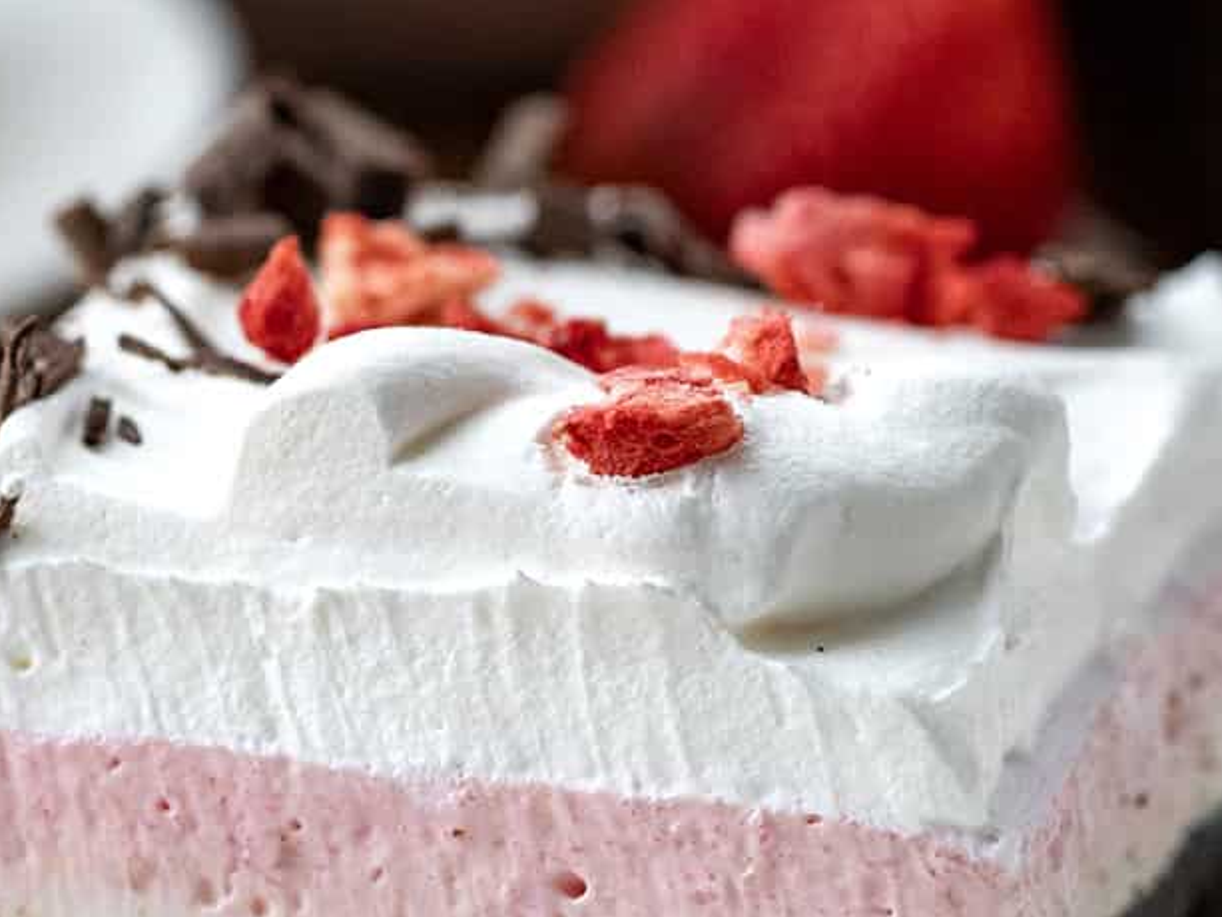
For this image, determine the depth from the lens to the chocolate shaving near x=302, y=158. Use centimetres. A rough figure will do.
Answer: about 43 centimetres
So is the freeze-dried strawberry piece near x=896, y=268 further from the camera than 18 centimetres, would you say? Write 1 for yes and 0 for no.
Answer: 1
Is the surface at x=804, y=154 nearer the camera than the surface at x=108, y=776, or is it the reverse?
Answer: the surface at x=108, y=776
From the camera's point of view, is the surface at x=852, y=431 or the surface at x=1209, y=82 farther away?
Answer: the surface at x=1209, y=82
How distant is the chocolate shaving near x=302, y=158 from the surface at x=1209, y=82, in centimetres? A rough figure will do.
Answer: about 11 centimetres
